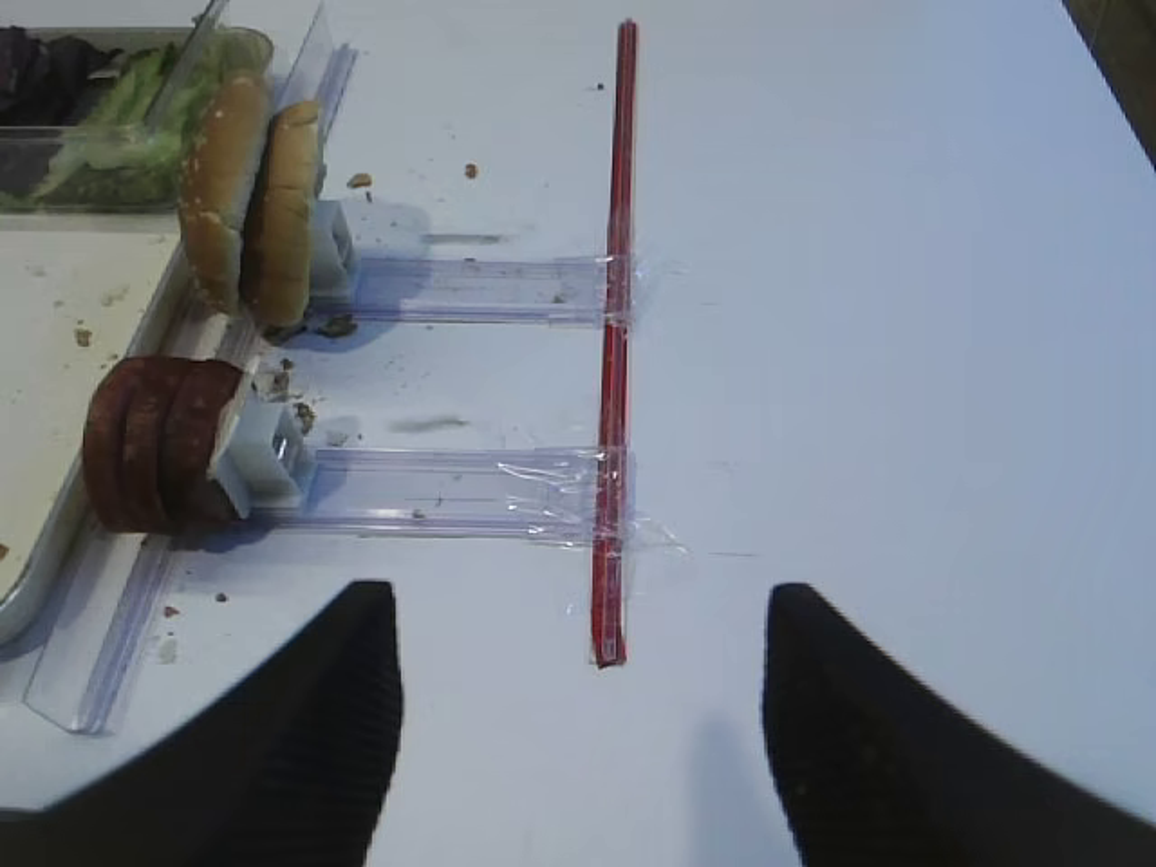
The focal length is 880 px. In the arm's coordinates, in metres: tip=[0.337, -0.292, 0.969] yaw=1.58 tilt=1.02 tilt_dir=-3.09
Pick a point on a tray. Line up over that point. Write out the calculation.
Tray: at (38, 389)
Where the gripper would land: below the image
Gap right in the image: about -0.237 m
Gap up in the image: about 0.183 m
Image right, in the arm's axes = (cos(yaw), sin(yaw)) = (cos(1.58), sin(1.58)) = (-0.009, 1.000)
Image up, in the arm's axes = (-sin(yaw), cos(yaw)) = (-1.000, -0.009)
Move = gap right * image right + gap up * image up = -0.237 * (-0.009, 1.000) + 0.183 * (-1.000, -0.009) = (-0.181, -0.239) m
Goal = tip + move = (0.337, -0.292) + (-0.181, -0.239) = (0.156, -0.531) m
Distance to move = sqrt((-0.181)^2 + (-0.239)^2) = 0.300 m
Already lined up (within 0.02 m)? 0.300 >= 0.02, so no
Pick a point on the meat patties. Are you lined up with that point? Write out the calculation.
Meat patties: at (159, 447)
Where the gripper would land: below the image
Gap right in the image: about -0.144 m
Gap up in the image: about 0.116 m
Image right, in the arm's axes = (cos(yaw), sin(yaw)) = (cos(1.58), sin(1.58)) = (-0.009, 1.000)
Image up, in the arm's axes = (-sin(yaw), cos(yaw)) = (-1.000, -0.009)
Move = gap right * image right + gap up * image up = -0.144 * (-0.009, 1.000) + 0.116 * (-1.000, -0.009) = (-0.115, -0.145) m
Goal = tip + move = (0.337, -0.292) + (-0.115, -0.145) = (0.222, -0.437) m
Distance to move = sqrt((-0.115)^2 + (-0.145)^2) = 0.185 m
Lined up (within 0.02 m)? 0.185 >= 0.02, so no
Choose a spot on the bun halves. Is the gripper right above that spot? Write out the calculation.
Bun halves: at (282, 217)
Where the gripper would land: below the image
Gap right in the image: about -0.115 m
Gap up in the image: about 0.205 m
Image right, in the arm's axes = (cos(yaw), sin(yaw)) = (cos(1.58), sin(1.58)) = (-0.009, 1.000)
Image up, in the arm's axes = (-sin(yaw), cos(yaw)) = (-1.000, -0.009)
Move = gap right * image right + gap up * image up = -0.115 * (-0.009, 1.000) + 0.205 * (-1.000, -0.009) = (-0.204, -0.117) m
Goal = tip + move = (0.337, -0.292) + (-0.204, -0.117) = (0.133, -0.409) m
Distance to move = sqrt((-0.204)^2 + (-0.117)^2) = 0.235 m
Lined up (within 0.02 m)? 0.235 >= 0.02, so no
